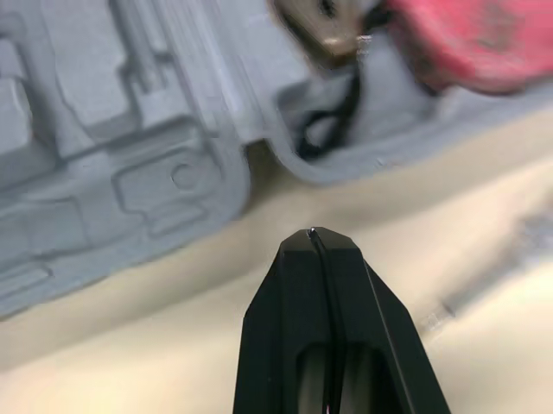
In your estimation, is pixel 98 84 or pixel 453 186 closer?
pixel 98 84

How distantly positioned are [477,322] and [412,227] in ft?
0.13

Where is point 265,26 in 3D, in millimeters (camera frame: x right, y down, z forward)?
(-4, -57, 104)

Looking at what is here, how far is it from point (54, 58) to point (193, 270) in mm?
80

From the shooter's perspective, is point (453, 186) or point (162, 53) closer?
point (162, 53)

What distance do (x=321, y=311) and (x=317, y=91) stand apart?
0.251 feet

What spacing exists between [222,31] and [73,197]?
0.237 ft

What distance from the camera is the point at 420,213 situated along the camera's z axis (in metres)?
0.12

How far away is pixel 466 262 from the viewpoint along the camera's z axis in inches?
4.68

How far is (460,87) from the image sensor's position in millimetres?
103

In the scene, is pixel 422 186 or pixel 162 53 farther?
pixel 422 186

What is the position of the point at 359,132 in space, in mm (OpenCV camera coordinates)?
(27, -25, 112)

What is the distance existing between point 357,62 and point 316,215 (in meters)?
0.05

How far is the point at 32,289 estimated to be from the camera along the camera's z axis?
107 mm

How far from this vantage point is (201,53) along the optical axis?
10.2 centimetres

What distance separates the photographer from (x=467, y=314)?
4.54 inches

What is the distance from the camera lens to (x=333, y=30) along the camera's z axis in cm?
10.5

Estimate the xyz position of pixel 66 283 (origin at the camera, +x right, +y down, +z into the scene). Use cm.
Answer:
(-6.7, 2.4, 10.6)

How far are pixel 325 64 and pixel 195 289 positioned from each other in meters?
0.09

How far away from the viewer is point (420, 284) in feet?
0.39

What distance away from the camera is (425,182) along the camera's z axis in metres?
0.12
